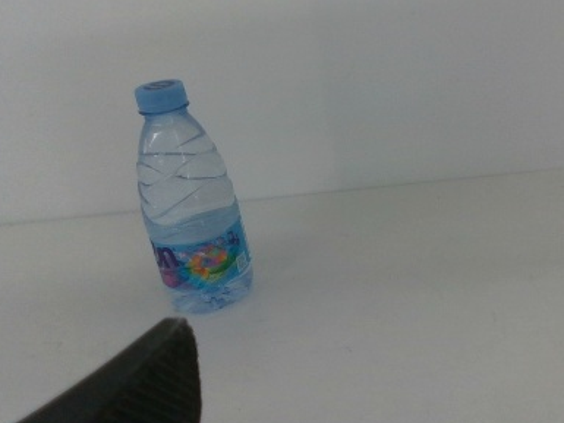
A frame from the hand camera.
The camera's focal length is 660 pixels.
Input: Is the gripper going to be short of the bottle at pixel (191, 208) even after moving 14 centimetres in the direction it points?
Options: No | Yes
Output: Yes
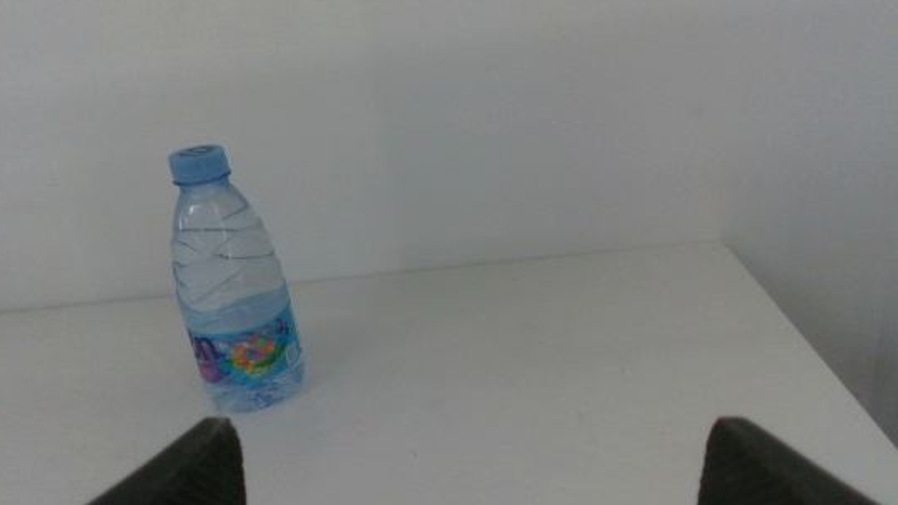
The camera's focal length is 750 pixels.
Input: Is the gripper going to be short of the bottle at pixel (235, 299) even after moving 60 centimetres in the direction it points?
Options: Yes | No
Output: No
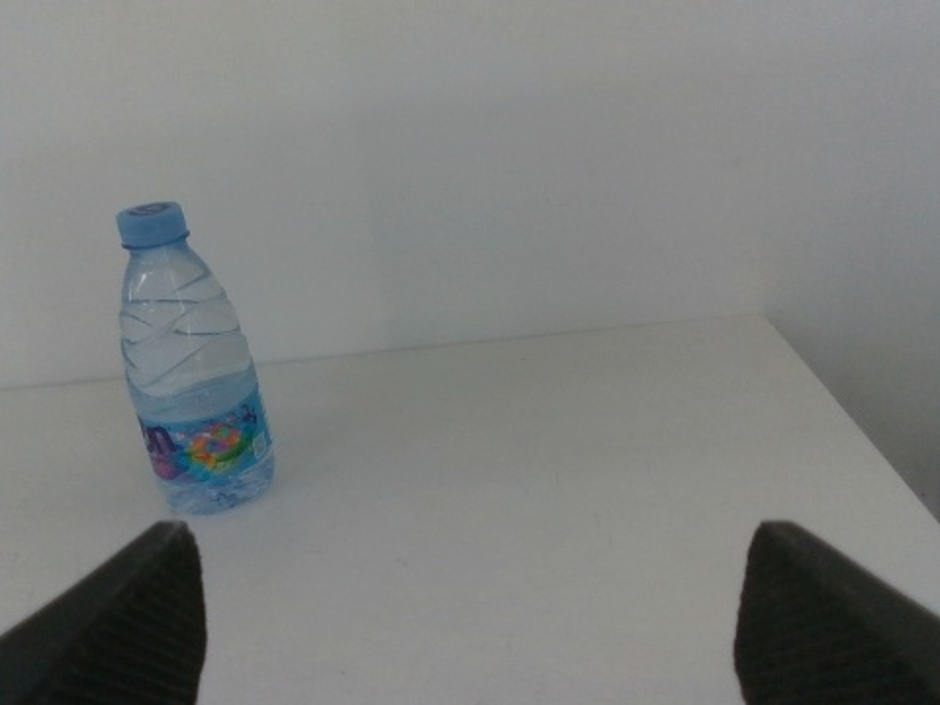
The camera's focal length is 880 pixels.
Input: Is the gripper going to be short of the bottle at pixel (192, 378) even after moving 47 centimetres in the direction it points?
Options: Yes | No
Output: No
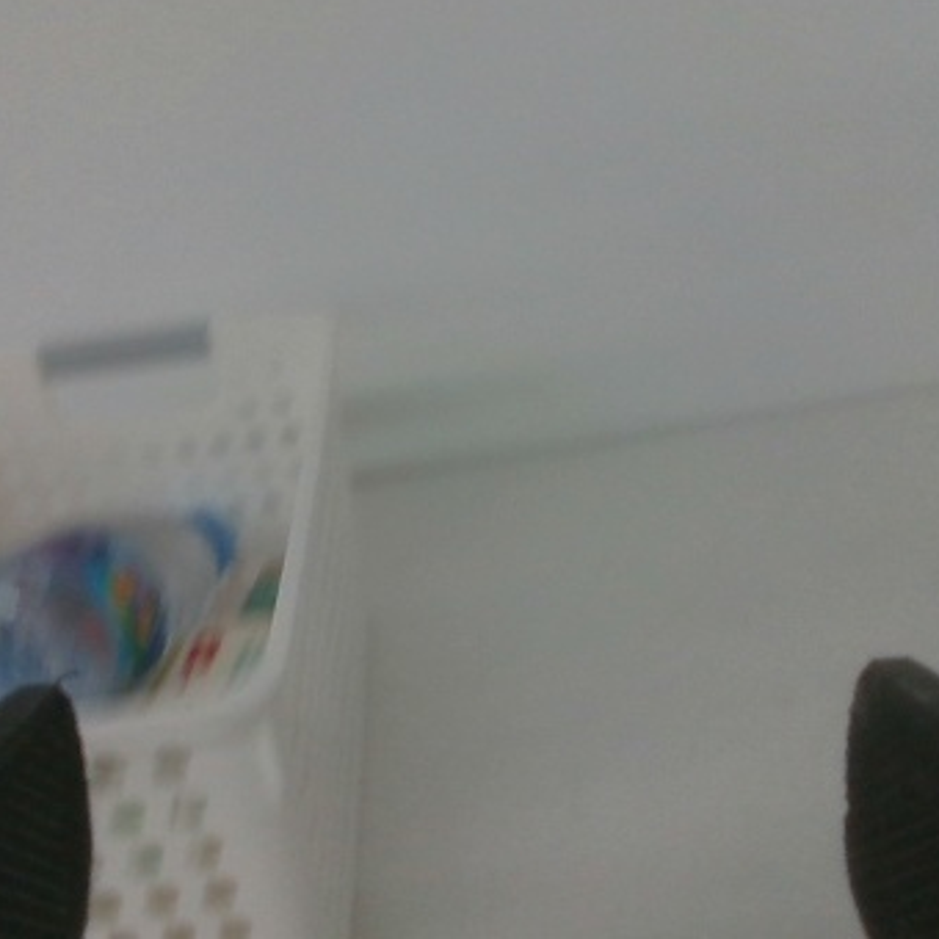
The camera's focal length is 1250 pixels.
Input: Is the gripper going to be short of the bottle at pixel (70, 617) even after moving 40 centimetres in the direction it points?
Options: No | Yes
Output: No
